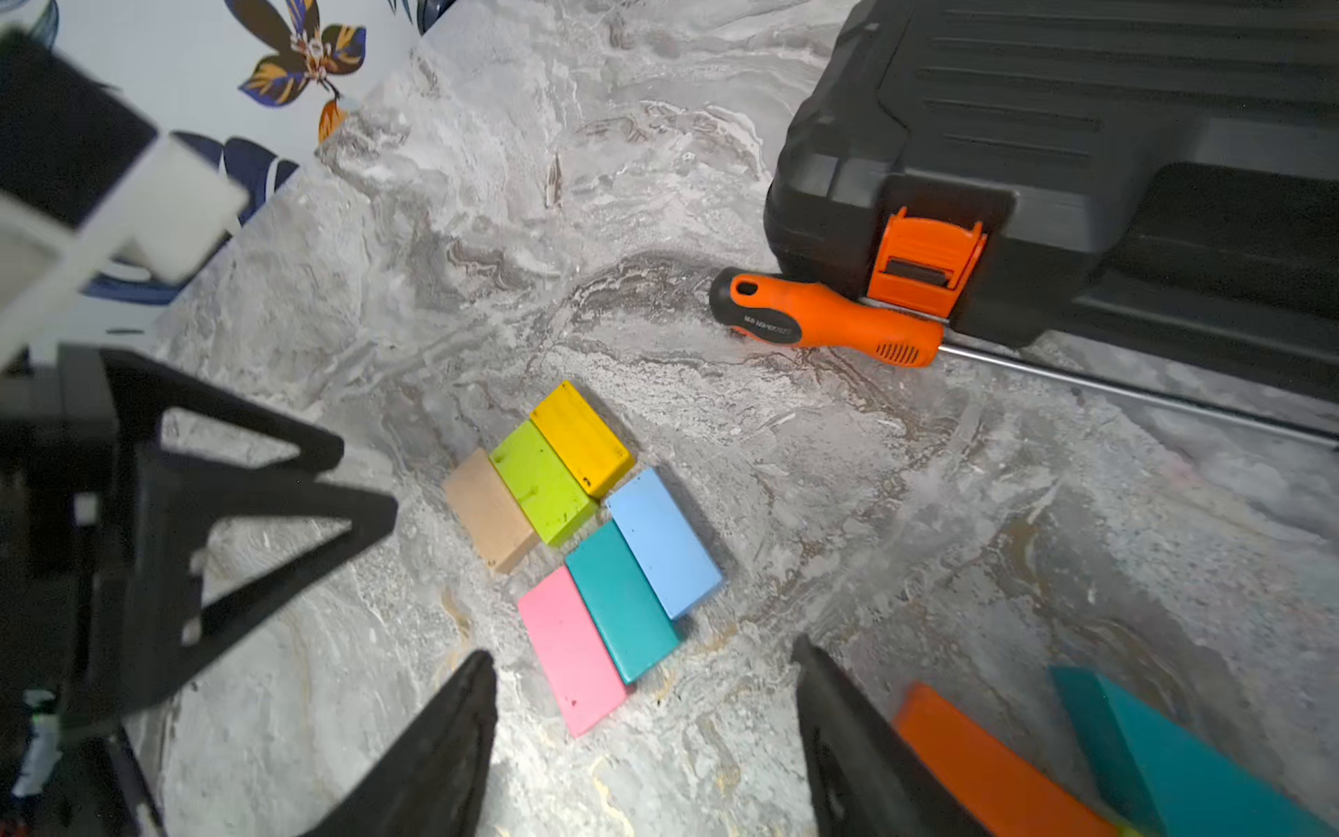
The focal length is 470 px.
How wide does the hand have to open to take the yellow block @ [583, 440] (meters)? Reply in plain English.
From the image, the width of the yellow block @ [583, 440] is estimated at 0.03 m.

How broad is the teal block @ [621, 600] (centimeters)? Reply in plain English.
The real width of the teal block @ [621, 600] is roughly 3 cm.

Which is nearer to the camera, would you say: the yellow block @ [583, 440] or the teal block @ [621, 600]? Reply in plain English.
Checking the yellow block @ [583, 440] against the teal block @ [621, 600], the one with less depth is the teal block.

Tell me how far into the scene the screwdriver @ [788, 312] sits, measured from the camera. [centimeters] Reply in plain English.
The range from the camera to the screwdriver @ [788, 312] is 23 cm.

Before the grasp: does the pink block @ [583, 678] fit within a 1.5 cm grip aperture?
No

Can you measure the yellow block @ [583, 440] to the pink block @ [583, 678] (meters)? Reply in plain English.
The vector from the yellow block @ [583, 440] to the pink block @ [583, 678] has a length of 0.10 m.

